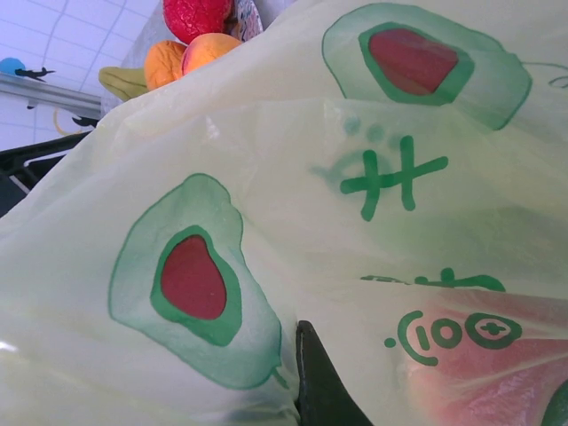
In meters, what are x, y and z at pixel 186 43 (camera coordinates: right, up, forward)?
(-0.097, 0.165, 0.333)

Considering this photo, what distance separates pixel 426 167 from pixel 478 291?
5.8 centimetres

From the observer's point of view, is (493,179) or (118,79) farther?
(118,79)

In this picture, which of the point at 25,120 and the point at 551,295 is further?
the point at 25,120

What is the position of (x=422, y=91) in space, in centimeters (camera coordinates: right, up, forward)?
(5.9, 5.3, 15.1)

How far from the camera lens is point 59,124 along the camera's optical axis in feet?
2.562

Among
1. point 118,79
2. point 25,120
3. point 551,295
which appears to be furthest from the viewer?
point 25,120

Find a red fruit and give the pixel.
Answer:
[497, 374]

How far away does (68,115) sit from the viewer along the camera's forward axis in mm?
796

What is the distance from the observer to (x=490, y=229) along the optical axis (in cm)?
14.6

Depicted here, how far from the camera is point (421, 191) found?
154 mm

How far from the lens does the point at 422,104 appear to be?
5.95 inches

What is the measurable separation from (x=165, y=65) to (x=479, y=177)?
30.1 centimetres

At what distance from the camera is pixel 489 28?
0.505 ft

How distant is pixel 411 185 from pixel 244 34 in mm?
251

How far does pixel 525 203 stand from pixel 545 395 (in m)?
0.073

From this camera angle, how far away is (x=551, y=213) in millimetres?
135

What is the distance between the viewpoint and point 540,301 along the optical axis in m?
0.134
